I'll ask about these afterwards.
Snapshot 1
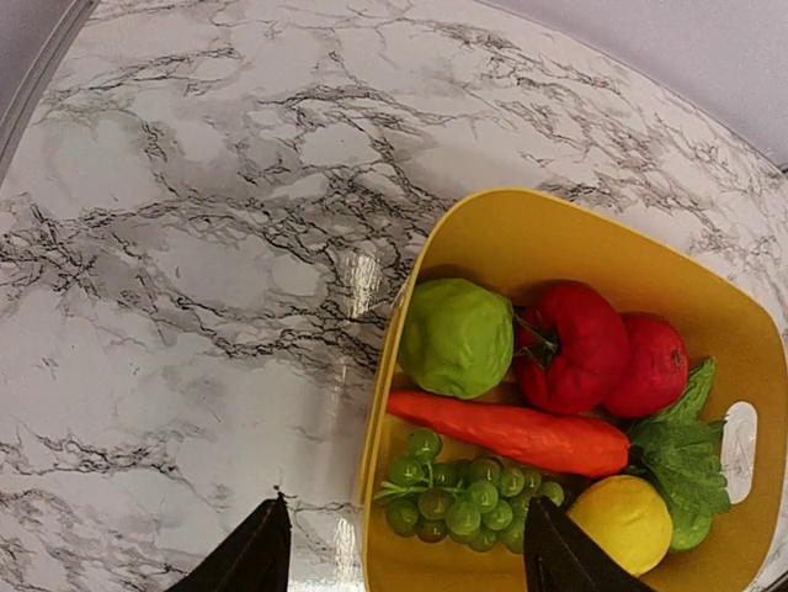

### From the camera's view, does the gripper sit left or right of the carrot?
Left

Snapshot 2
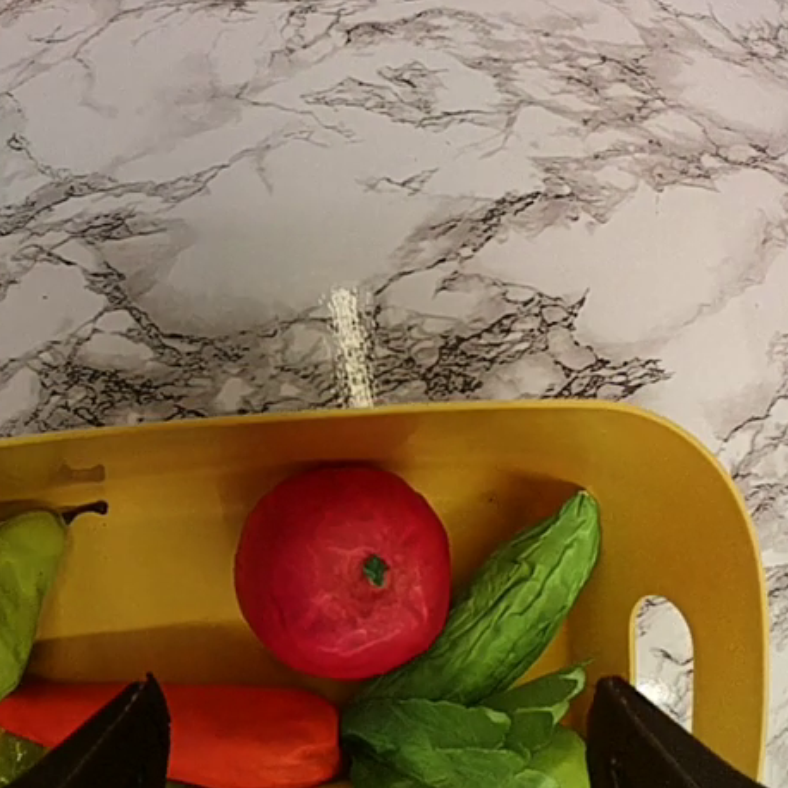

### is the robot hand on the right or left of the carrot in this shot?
Right

